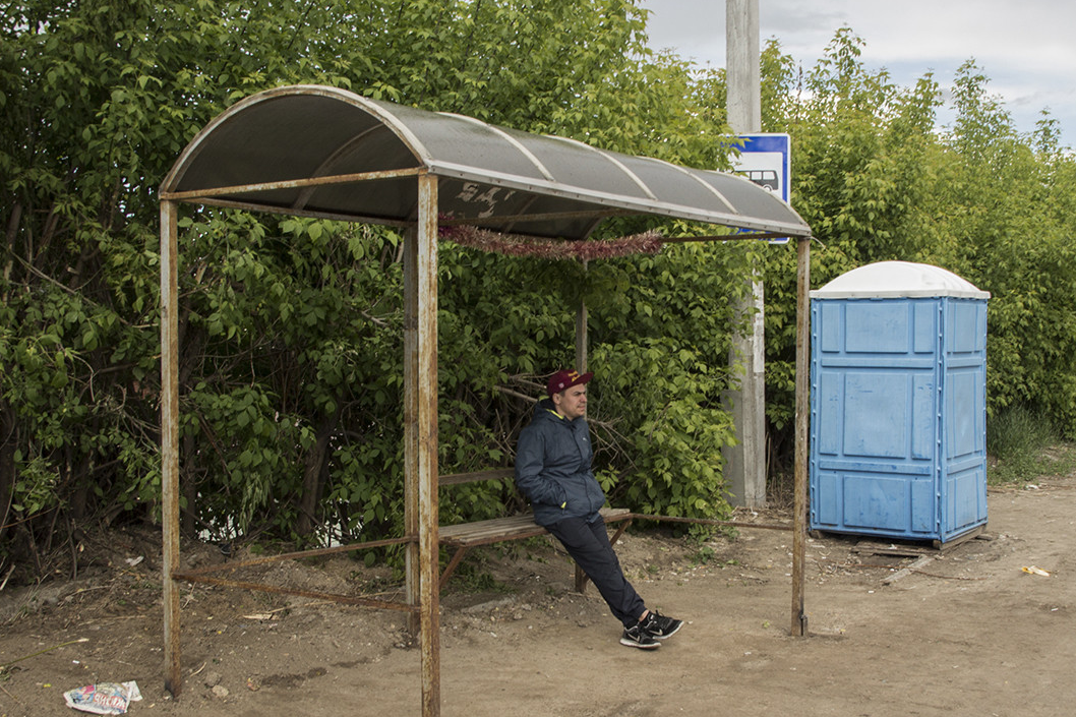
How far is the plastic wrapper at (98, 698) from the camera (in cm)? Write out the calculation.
Edges: (65, 701), (141, 697)
True size ≈ 31.5 cm
Size in the image = √((141 - 65)² + (701 - 697)²) = 76 px
Focal length ≈ 1120 px
Depth = focal length × true size / size in the image = 1120 × 31.5 / 76 = 464.2 cm
